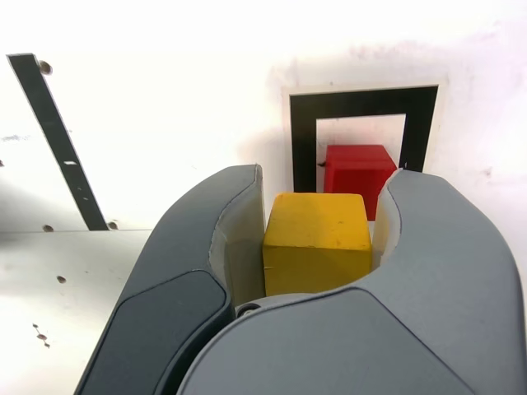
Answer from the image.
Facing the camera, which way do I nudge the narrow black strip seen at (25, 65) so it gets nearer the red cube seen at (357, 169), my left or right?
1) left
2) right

1

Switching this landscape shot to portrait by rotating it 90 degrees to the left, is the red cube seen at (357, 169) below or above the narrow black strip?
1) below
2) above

2

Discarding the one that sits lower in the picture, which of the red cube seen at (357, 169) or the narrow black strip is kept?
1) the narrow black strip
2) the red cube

1

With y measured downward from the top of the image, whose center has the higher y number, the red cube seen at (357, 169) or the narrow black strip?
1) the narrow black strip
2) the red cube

2

